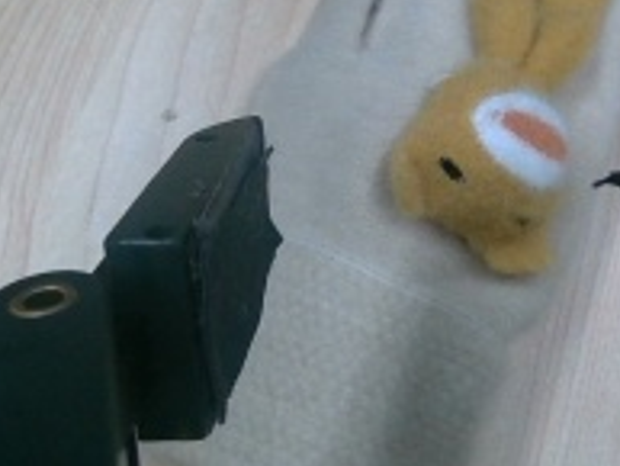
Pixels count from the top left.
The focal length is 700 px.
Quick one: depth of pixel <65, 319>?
75 millimetres
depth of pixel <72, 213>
203 millimetres
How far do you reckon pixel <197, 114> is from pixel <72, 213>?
44 millimetres
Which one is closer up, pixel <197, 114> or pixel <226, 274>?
pixel <226, 274>
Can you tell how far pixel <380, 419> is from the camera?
153 millimetres
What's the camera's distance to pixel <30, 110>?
215 millimetres
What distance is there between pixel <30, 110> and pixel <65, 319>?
157 millimetres
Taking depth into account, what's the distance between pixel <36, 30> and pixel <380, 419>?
159 millimetres
